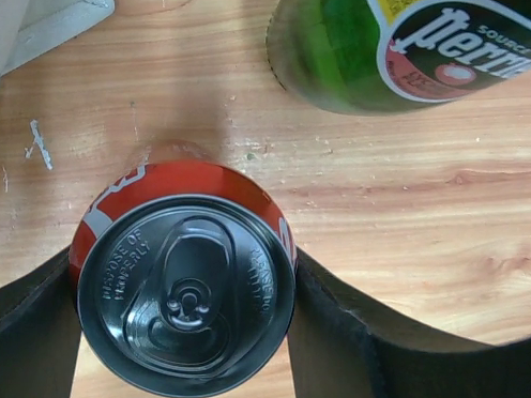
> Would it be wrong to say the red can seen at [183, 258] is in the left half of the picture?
No
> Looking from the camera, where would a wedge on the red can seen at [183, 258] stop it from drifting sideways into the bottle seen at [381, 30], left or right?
Right
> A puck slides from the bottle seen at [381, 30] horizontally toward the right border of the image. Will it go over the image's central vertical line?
No
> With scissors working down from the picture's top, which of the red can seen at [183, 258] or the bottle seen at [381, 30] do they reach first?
The bottle
